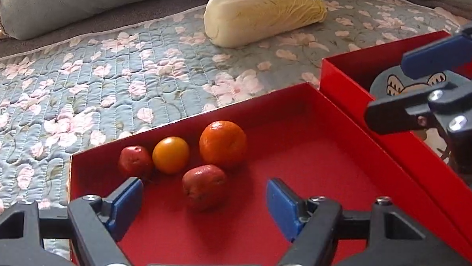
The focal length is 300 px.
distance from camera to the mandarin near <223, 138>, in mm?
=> It's about 236 millimeters away.
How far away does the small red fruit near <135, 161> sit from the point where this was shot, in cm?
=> 23.7 centimeters, roughly.
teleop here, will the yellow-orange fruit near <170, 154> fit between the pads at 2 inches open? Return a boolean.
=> true
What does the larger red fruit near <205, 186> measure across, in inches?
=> Something like 1.3 inches.
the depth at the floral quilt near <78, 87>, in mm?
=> It's roughly 382 millimeters from the lens.
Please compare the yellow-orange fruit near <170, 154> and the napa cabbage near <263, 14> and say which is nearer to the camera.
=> The yellow-orange fruit is closer to the camera.
